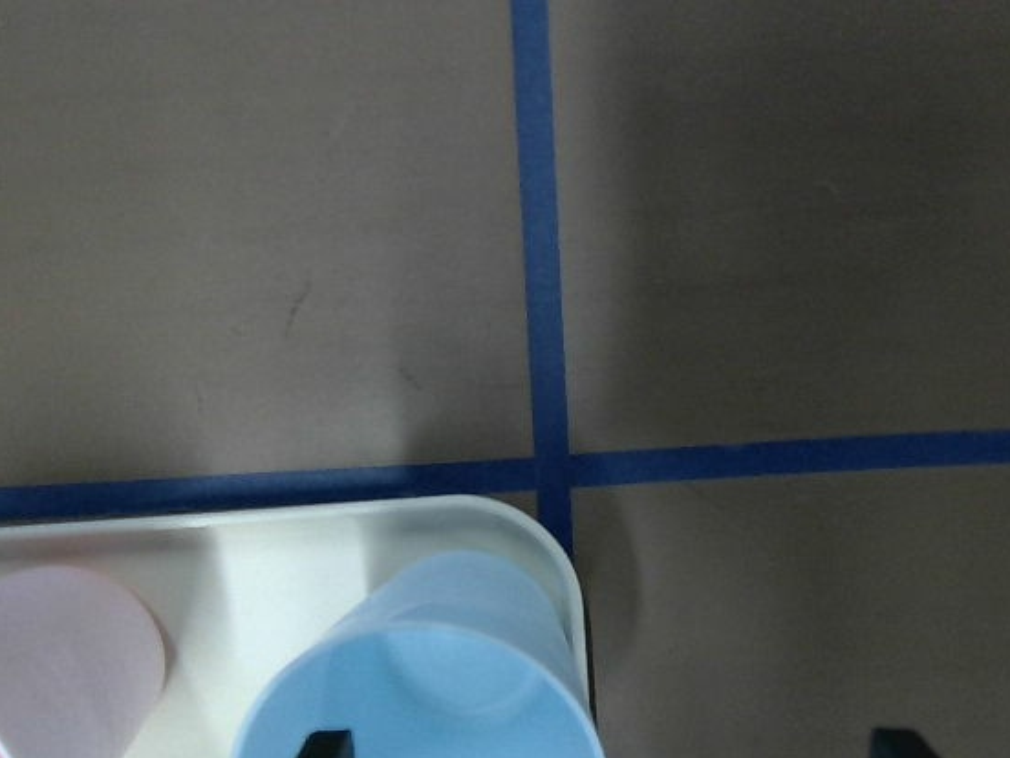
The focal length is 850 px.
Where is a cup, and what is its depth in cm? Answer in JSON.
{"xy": [449, 676], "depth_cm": 25.1}
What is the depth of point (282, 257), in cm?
23.4
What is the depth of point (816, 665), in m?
0.253
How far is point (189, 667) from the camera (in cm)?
25.3
